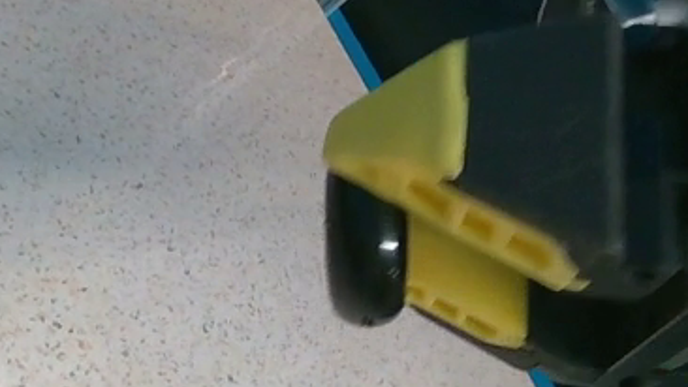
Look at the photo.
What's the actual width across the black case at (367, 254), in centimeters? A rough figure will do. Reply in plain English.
Measured across, the black case at (367, 254) comes to 2 cm.
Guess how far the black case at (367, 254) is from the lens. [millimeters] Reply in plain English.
In this image, the depth of the black case at (367, 254) is roughly 169 mm.
